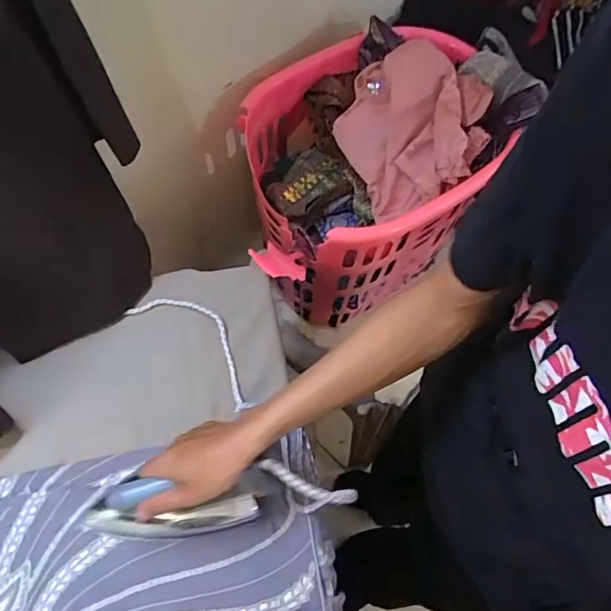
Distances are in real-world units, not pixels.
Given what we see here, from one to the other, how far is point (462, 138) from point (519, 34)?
446mm

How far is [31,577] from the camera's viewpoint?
542mm

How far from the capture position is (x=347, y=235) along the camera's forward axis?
697mm

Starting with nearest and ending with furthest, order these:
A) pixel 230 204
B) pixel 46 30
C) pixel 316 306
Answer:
1. pixel 46 30
2. pixel 316 306
3. pixel 230 204

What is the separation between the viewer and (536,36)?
89.3cm

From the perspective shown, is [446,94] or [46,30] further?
[446,94]

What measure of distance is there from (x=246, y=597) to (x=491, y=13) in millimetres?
1089

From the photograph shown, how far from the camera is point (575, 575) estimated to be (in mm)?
411

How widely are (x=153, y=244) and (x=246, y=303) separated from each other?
484 mm

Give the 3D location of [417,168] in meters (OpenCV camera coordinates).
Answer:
(0.172, -0.211, 0.767)

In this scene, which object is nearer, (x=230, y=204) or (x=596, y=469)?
(x=596, y=469)

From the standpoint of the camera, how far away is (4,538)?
55.7 centimetres

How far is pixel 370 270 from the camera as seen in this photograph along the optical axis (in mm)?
852

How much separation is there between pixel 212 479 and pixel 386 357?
201 mm

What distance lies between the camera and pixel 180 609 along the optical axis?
0.533 meters

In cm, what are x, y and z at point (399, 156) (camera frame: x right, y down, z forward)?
(14.4, -22.8, 76.6)

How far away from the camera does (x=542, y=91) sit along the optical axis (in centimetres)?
74.4

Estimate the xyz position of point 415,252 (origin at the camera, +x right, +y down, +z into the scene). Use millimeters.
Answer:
(199, -95, 898)

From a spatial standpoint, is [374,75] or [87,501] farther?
[374,75]

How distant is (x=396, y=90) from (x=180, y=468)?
2.028 ft

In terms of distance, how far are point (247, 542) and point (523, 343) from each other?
370 millimetres

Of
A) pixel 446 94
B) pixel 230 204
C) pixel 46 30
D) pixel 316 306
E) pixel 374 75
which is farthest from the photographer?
pixel 230 204

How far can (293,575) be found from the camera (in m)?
0.549
